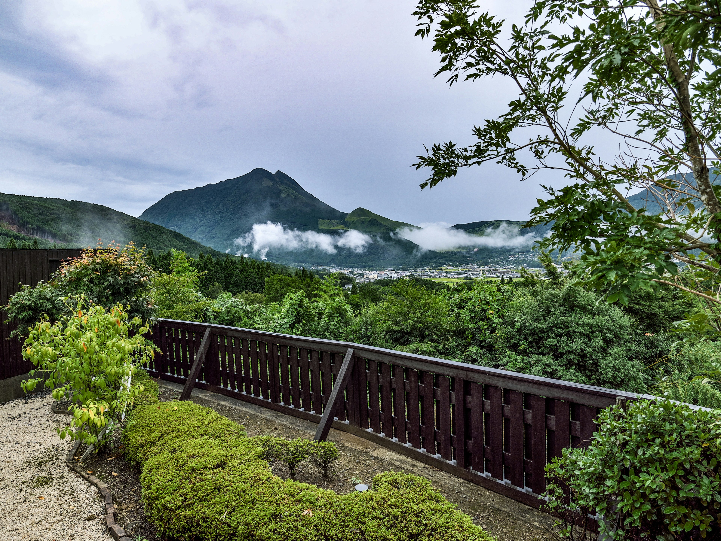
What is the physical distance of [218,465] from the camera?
238 cm

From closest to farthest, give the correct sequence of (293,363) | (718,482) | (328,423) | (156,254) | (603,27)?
1. (718,482)
2. (603,27)
3. (328,423)
4. (293,363)
5. (156,254)

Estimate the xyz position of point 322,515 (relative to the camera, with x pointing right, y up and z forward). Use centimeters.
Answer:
(-21, -135, 188)

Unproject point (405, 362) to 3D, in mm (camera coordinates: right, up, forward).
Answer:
(383, -781, 2904)

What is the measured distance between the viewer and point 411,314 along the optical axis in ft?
23.3

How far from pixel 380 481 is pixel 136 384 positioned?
302 centimetres

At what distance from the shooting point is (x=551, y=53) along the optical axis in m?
1.89

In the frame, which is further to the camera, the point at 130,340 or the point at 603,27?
the point at 130,340

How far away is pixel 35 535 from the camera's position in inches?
89.0

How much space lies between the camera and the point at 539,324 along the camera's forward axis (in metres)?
6.38

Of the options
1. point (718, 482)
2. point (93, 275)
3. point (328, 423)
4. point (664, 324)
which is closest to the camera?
point (718, 482)

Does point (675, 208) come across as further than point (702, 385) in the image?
No

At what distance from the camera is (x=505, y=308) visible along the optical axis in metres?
6.93

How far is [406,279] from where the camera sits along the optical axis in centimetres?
777

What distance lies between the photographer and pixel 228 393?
458cm

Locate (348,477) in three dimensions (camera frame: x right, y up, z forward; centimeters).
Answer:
(-10, -167, 275)

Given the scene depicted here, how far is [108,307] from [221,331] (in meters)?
1.85

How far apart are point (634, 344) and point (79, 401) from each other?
8860mm

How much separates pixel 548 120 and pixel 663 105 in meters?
0.81

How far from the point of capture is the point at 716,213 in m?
1.26

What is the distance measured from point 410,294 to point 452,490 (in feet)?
16.0

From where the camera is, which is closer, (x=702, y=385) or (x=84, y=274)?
(x=702, y=385)

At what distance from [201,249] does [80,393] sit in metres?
72.0
